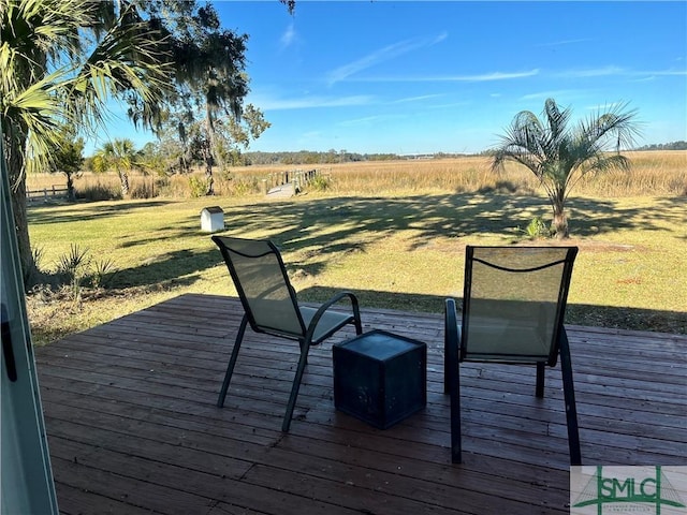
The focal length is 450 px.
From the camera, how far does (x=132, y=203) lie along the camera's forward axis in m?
17.1

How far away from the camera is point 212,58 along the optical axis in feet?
21.0

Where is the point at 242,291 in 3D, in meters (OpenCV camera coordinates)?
(-0.48, 0.16, 2.13)

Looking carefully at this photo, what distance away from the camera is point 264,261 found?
2.01m

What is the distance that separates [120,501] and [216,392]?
815 mm

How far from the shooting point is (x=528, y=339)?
1789mm

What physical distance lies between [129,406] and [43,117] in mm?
2464

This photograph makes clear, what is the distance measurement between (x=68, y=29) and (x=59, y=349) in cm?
261

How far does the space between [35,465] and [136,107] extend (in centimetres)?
538

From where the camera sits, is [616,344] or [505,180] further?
[505,180]

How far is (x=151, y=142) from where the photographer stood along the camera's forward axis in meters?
20.9

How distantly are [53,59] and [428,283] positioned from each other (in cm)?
437

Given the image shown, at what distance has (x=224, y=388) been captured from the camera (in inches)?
85.4

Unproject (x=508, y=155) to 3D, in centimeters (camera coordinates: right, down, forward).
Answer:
(272, -169, 744)

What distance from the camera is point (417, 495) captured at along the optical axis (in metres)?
1.51

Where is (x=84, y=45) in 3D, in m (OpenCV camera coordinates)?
(-2.38, -1.95, 4.15)

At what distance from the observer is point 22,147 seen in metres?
3.54

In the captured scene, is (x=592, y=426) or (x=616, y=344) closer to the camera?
(x=592, y=426)

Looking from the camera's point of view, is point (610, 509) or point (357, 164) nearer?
point (610, 509)

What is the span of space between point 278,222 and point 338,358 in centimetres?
891

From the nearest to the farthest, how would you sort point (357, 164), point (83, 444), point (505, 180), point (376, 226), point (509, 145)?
1. point (83, 444)
2. point (509, 145)
3. point (376, 226)
4. point (505, 180)
5. point (357, 164)

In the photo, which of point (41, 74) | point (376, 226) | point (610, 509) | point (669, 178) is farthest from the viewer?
point (669, 178)

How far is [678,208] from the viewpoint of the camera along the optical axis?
10289mm
